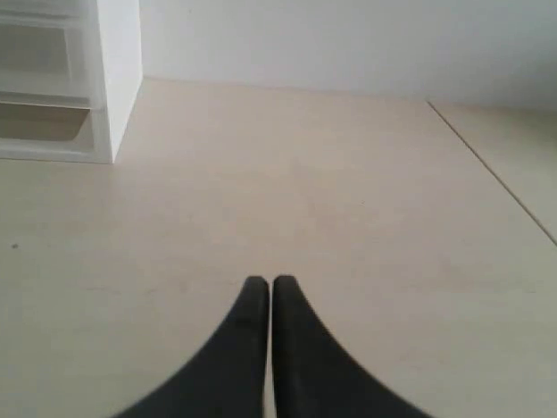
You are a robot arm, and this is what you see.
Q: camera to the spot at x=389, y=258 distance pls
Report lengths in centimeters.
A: About 38.5 centimeters
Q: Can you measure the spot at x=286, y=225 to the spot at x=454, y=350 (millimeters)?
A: About 168 millimeters
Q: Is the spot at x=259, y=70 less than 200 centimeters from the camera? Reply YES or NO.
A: YES
